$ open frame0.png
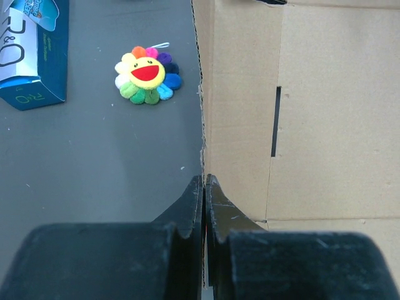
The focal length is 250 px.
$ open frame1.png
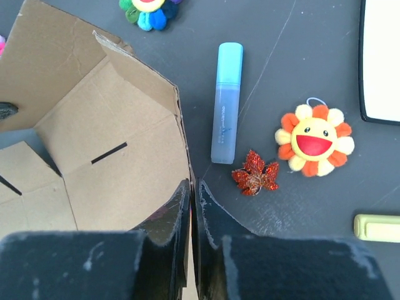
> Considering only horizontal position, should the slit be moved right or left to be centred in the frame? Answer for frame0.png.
left
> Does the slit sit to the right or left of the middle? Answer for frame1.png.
left
